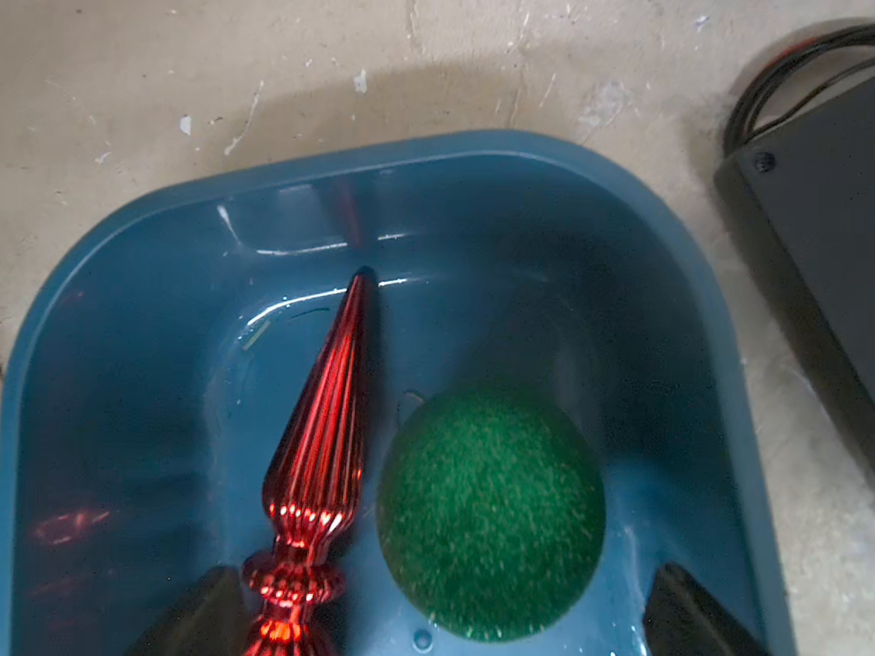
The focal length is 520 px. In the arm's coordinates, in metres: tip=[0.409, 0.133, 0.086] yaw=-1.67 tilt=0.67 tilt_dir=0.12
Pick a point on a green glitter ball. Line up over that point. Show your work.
Green glitter ball: pixel (489, 494)
Spot straight below the gripper: (460, 566)
Gap right in the picture: about 0.007 m
Gap up in the picture: about 0.014 m
Picture right, in the arm's axes = (cos(yaw), sin(yaw)) = (cos(-1.67), sin(-1.67)) = (-0.099, -0.995)
Picture up, in the arm's axes = (-sin(yaw), cos(yaw)) = (0.995, -0.099)
Move = gap right * picture right + gap up * picture up = 0.007 * (-0.099, -0.995) + 0.014 * (0.995, -0.099) = (0.013, -0.008) m
Target = tip + move = (0.409, 0.133) + (0.013, -0.008) = (0.422, 0.125) m
Distance to move = sqrt(0.013^2 + (-0.008)^2) = 0.015 m
Lined up already (within 0.02 m)? 0.015 < 0.02, so yes
